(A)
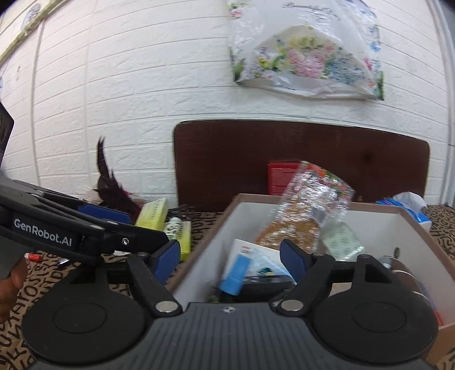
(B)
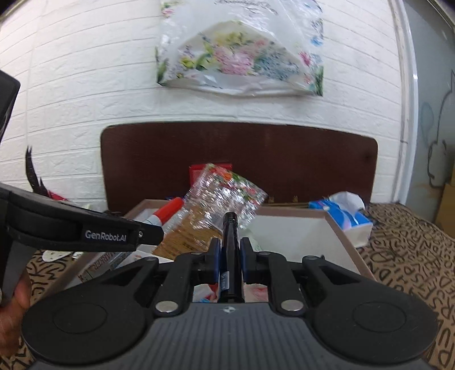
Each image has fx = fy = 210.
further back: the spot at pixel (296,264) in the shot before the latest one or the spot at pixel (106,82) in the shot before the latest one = the spot at pixel (106,82) in the shot before the latest one
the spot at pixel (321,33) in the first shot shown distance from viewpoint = 36.6 centimeters
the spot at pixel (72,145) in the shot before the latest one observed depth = 56.7 centimeters
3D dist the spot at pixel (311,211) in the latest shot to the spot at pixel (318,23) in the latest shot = 54.2 centimeters
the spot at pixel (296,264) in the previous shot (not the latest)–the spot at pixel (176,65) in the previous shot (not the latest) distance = 57.5 centimeters
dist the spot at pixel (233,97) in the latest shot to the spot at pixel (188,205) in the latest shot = 34.5 centimeters
